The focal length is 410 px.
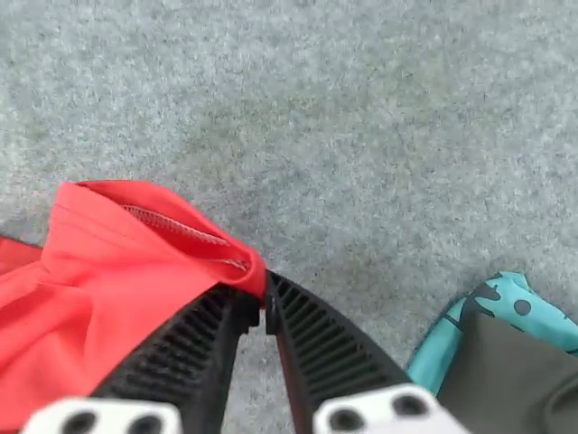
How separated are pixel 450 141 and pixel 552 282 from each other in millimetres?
116

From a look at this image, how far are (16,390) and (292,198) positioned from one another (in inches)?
7.17

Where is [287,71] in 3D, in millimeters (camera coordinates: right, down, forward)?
(3, -87, 256)

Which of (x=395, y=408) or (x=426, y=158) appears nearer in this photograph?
(x=395, y=408)

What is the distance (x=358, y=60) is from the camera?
0.851 ft

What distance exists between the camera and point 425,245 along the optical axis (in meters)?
0.266

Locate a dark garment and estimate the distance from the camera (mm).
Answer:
(506, 380), 234 mm

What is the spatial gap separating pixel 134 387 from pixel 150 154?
18.9 centimetres

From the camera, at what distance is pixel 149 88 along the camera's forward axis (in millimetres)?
250

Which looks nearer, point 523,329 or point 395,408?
point 395,408

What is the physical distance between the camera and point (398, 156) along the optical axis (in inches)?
10.37

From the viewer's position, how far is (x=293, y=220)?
258 mm

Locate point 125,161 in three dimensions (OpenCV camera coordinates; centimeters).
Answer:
(-9.6, -3.1, 24.9)

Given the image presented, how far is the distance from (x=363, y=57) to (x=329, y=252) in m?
0.125

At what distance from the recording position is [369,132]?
0.261 m

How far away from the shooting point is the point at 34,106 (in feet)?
0.806

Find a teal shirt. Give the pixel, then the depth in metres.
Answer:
[451,331], 0.255 metres

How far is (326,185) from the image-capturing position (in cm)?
26.0
